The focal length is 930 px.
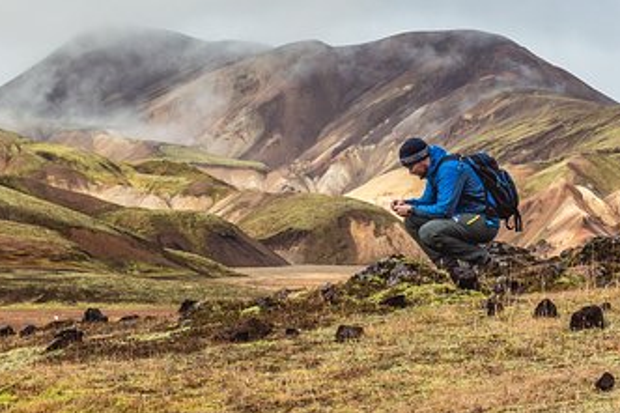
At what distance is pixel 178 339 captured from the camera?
24248 mm

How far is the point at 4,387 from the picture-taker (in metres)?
19.2

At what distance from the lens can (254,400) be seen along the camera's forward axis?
1715 centimetres

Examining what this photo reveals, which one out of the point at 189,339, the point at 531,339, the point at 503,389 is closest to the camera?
the point at 503,389

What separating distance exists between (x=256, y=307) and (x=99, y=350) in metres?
7.09

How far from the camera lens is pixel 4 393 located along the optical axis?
61.6ft

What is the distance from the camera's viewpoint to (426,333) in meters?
21.0

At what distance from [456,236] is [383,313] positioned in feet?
16.5

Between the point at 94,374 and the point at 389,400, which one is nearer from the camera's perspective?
the point at 389,400

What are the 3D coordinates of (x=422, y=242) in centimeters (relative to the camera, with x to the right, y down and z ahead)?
(254, 81, 2137)

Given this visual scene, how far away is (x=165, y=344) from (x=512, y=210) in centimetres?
929

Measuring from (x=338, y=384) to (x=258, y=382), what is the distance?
1.84 meters

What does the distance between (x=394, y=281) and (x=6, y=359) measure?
1198 centimetres

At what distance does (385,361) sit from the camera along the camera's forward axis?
733 inches

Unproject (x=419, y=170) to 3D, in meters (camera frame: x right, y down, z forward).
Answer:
(2.35, -0.77, 20.36)

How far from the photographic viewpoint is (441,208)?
20.3m

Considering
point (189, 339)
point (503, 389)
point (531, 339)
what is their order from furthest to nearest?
point (189, 339) → point (531, 339) → point (503, 389)

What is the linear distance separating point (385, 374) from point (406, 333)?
3.78 m

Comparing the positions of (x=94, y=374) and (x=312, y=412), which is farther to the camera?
(x=94, y=374)

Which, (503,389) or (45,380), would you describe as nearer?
(503,389)

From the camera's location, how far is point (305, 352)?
20784 millimetres

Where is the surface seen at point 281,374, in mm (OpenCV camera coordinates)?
(-593, 3389, 18879)

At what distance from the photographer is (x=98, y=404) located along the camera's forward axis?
1753cm
